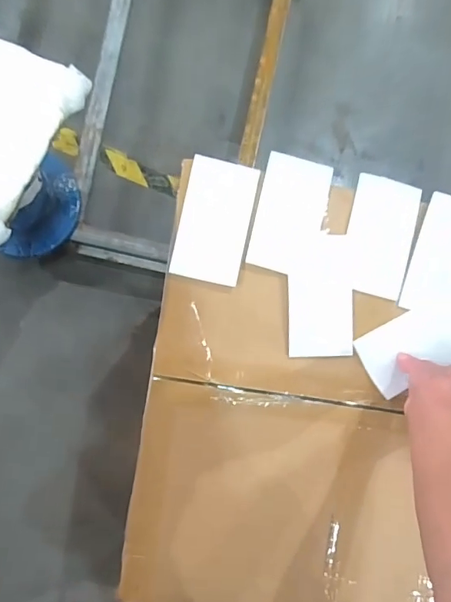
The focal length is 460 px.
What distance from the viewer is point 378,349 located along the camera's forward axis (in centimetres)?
56.0

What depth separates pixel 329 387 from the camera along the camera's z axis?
1.792 feet

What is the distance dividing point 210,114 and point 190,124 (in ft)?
0.186

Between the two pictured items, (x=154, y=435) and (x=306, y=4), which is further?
(x=306, y=4)

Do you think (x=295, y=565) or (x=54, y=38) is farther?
(x=54, y=38)

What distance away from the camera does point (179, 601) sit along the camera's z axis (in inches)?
18.16

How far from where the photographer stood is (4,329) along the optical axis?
1072mm

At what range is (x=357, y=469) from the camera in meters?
0.528

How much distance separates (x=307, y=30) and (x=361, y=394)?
108.3 cm

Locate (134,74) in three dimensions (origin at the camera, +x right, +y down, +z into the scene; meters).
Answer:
(-0.222, -0.526, 1.247)

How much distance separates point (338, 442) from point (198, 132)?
942 mm

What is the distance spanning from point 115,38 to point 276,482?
1.038m

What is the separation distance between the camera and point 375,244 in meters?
0.588

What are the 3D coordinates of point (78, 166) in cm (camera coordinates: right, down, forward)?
(-31.5, -26.8, 105.5)

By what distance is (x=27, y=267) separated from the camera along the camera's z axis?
43.28 inches

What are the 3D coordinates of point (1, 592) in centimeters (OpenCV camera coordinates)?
(-48.1, 62.7, 87.6)

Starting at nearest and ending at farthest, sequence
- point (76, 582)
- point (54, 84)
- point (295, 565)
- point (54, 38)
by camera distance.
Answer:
point (295, 565) → point (54, 84) → point (76, 582) → point (54, 38)

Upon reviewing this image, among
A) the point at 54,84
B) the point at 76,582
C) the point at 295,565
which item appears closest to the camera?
the point at 295,565

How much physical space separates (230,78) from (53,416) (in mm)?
944

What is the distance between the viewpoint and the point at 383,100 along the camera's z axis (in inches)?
51.54

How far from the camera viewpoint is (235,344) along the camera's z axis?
1.791 ft

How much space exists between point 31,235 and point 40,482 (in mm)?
542

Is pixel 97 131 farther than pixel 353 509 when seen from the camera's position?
Yes
